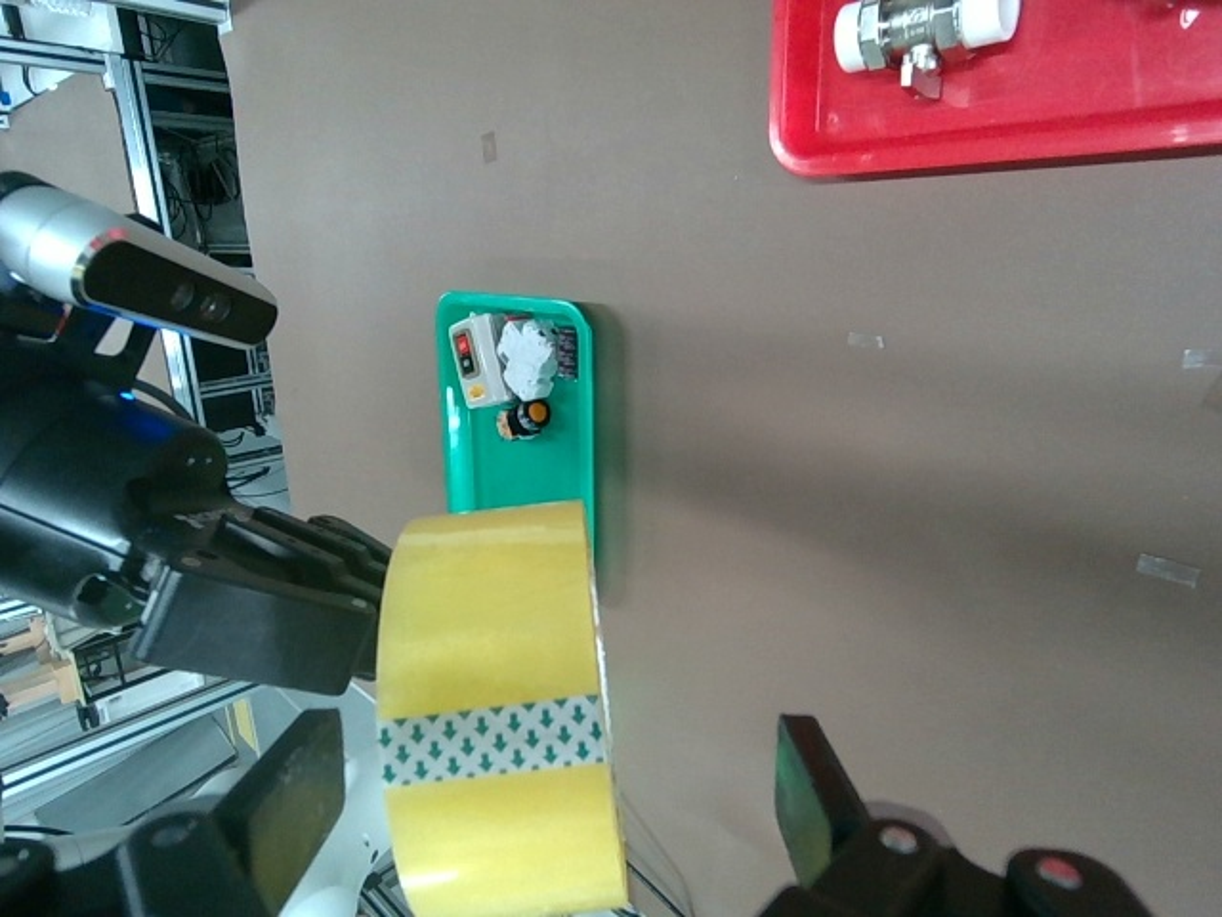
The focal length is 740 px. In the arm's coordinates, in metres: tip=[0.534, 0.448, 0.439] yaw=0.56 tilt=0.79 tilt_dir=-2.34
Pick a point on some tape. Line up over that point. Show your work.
Tape: pixel (501, 705)
Spot straight below the gripper: (567, 730)
Error right in the image ≈ -0.012 m
Error up in the image ≈ 0.005 m
Image right, in the arm's axes = (cos(yaw), sin(yaw)) = (cos(0.56), sin(0.56)) = (0.847, 0.531)
Image up, in the arm's axes = (-sin(yaw), cos(yaw)) = (-0.531, 0.847)
Move = error right × image right + error up × image up = -0.012 × (0.847, 0.531) + 0.005 × (-0.531, 0.847) = (-0.013, -0.002) m
New position = tip + move = (0.534, 0.448) + (-0.013, -0.002) = (0.521, 0.446) m
Length of the move = √((-0.013)² + (-0.002)²) = 0.013 m
Lined up to begin with (within 0.02 m)? 0.013 < 0.02, so yes
